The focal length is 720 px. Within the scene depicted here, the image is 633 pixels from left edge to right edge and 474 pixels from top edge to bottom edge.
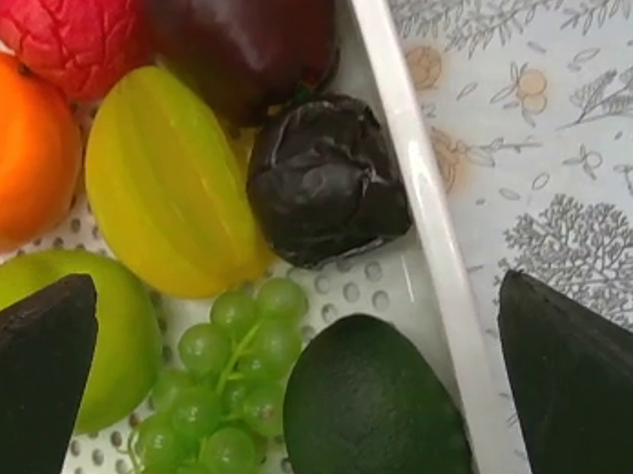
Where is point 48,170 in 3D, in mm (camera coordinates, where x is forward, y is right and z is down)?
(277, -105, -26)

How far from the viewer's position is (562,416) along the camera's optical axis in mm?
115

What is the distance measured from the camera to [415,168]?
193mm

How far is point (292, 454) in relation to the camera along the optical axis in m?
0.238

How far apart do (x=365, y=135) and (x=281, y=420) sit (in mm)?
103

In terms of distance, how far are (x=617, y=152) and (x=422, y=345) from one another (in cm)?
10.1

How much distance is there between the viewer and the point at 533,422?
12.9 cm

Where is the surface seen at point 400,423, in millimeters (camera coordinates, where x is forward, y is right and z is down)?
(220, 25, 56)

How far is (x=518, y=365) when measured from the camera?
13.7cm

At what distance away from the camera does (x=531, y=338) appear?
0.424 ft

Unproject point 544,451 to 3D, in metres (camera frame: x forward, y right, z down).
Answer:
(0.124, 0.039, 0.036)

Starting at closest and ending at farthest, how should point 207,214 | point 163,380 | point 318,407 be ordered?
1. point 318,407
2. point 207,214
3. point 163,380

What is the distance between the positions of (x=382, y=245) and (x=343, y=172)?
0.034m

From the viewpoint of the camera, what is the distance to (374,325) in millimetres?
242

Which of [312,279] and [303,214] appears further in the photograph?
[312,279]

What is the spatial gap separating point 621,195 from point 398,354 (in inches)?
4.05

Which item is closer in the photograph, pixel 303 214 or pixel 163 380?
pixel 303 214

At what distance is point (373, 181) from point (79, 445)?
0.185 metres

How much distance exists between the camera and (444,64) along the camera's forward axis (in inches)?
11.02

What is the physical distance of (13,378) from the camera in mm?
106

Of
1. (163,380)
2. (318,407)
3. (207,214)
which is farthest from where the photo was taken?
(163,380)

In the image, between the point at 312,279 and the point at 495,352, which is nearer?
the point at 495,352

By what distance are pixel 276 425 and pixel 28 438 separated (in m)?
0.149
